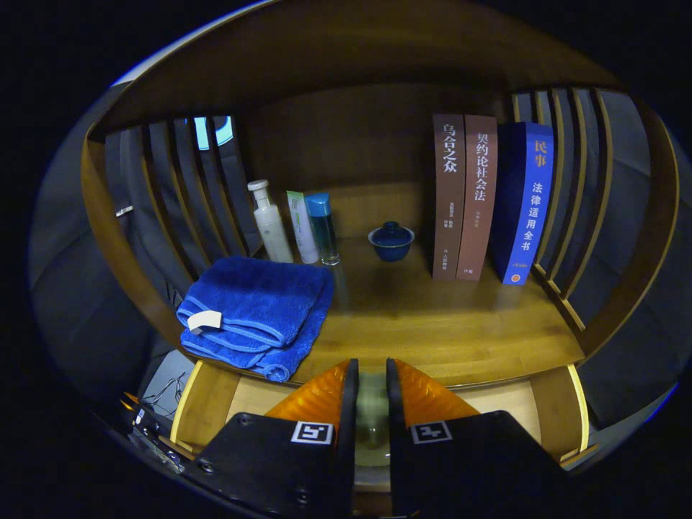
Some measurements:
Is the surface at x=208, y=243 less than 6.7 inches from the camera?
nope
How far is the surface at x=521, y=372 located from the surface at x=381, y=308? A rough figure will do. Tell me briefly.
roughly 8 inches
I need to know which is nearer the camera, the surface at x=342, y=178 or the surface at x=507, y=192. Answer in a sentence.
The surface at x=507, y=192 is in front.
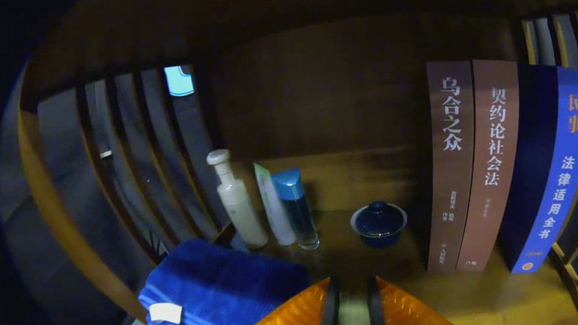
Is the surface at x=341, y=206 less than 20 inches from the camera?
yep
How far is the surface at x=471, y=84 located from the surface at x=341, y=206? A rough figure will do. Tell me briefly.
roughly 13 inches
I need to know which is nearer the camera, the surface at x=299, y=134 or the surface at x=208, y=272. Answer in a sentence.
The surface at x=208, y=272 is in front.
